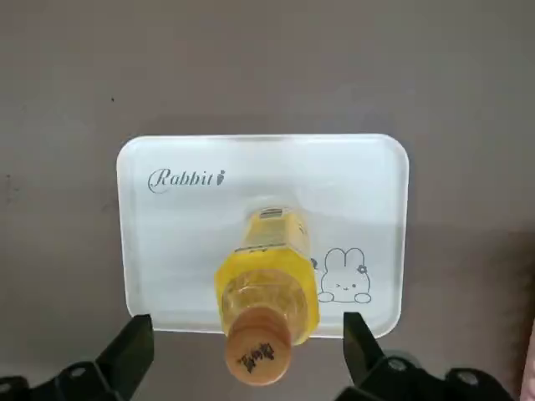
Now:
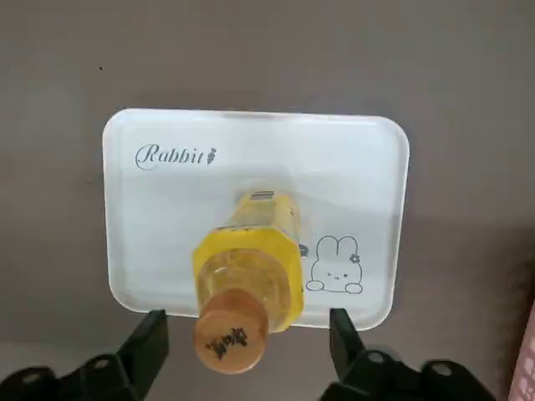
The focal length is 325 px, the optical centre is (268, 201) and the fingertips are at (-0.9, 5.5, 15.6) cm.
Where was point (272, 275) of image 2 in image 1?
[291, 292]
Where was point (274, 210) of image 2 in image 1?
[285, 229]
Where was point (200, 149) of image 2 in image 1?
[209, 171]
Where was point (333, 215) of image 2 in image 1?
[340, 229]
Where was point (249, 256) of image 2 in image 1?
[269, 275]
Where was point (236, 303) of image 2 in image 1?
[262, 321]
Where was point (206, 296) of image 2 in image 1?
[232, 314]
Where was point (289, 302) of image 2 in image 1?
[307, 315]
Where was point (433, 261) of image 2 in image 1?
[437, 268]
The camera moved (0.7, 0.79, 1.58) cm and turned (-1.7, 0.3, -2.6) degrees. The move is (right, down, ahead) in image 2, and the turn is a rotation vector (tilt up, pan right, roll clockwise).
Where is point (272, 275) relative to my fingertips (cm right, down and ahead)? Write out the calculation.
Match in image 1: (291, 292)
Lens distortion: small
Without the rotation = (291, 292) rotated by (1.7, -0.3, 2.6) degrees = (285, 283)
Shift in x = 285 - 272 = 13 px
Pixels from centre = 285 - 268 = 17 px
Depth = (focal length * move right - pixels from centre * move ahead) / shift = (325 * 0.7 - 17 * 1.58) / 13 = (227.5 - 26.86) / 13 = 200.64 / 13 = 15.4 cm
Right of the camera = (x - centre x) * depth / focal length = (272 - 268) * 15.4 / 325 = 0.2 cm
Down from the camera = (y - centre y) * depth / focal length = (275 - 201) * 15.4 / 325 = 3.5 cm
Offset = (right, down, depth) - fingertips = (0.2, 3.5, 15.4) - (-0.9, 5.5, 15.6) = (1.1, -2.0, -0.2) cm
If I closed now, would that point be between the fingertips? no
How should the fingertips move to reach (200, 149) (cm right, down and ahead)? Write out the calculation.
Match in image 1: (209, 171)
Lens distortion: small
Without the rotation = (209, 171) rotated by (1.7, -0.3, 2.6) degrees = (209, 159)
Shift in y = 159 - 149 = 10 px
Pixels from centre = 159 - 201 = -42 px
Depth = (focal length * move down - pixels from centre * move ahead) / shift = (325 * 0.79 - (-42) * 1.58) / 10 = (256.75 - (-66.36)) / 10 = 323.11 / 10 = 32.3 cm
Right of the camera = (x - centre x) * depth / focal length = (200 - 268) * 32.3 / 325 = -6.8 cm
Down from the camera = (y - centre y) * depth / focal length = (149 - 201) * 32.3 / 325 = -5.2 cm
Offset = (right, down, depth) - fingertips = (-6.8, -5.2, 32.3) - (-0.9, 5.5, 15.6) = (-5.9, -10.7, 16.7) cm
If I closed now, would that point be between the fingertips? no
